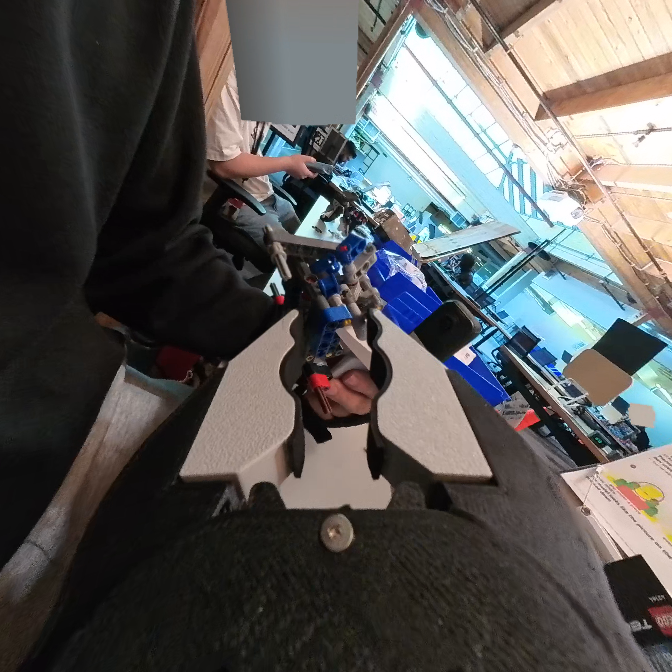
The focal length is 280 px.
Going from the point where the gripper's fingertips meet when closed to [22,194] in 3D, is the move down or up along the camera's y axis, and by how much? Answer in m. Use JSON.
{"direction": "up", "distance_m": 0.044}

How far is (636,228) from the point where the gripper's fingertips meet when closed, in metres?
6.938

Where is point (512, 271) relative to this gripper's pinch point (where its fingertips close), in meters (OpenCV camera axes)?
(2.523, -0.906, 3.868)

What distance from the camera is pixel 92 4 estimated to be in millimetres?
125

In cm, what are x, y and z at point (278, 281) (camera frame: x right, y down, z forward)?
(-10.7, -10.0, 51.9)

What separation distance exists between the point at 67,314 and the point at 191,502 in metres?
0.213

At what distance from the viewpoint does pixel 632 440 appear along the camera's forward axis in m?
4.406

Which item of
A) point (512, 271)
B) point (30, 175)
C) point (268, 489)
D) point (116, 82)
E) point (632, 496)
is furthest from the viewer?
point (512, 271)

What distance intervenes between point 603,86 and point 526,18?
1.238m

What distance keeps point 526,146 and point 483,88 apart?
112.1 cm

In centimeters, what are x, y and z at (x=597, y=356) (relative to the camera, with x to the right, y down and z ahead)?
(163.6, 12.8, 176.1)

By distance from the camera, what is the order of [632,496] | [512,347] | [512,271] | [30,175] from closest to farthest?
[30,175] → [632,496] → [512,271] → [512,347]

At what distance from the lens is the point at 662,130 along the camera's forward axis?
317.7 centimetres

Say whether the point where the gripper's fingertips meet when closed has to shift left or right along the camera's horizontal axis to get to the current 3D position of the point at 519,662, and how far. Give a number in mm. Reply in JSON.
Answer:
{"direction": "right", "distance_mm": 24}

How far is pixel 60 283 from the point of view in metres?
0.148

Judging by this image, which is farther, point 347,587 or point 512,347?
point 512,347

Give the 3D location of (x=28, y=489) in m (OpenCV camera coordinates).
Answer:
(-0.178, 0.089, 0.164)

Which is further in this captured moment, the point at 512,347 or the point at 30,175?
the point at 512,347

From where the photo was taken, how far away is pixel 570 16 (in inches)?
118.18

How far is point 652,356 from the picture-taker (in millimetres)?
1505

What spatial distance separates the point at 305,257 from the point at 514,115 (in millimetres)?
5901

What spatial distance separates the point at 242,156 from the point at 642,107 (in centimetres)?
479.2

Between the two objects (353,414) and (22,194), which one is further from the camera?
(353,414)

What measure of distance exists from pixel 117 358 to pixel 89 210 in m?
0.154

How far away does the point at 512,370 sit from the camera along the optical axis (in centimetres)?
222.4

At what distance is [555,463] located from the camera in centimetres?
367.5

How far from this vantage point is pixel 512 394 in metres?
2.413
